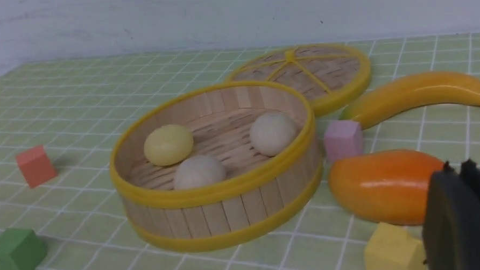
Q: Placing a thin print of this photo face down on a lightbox and looking down through the paper, which side would the mango appear on: right or left?
A: left
Q: Would a gripper starting at the left edge of the image have less or more risk of hitting the mango than one at the right edge?
A: less
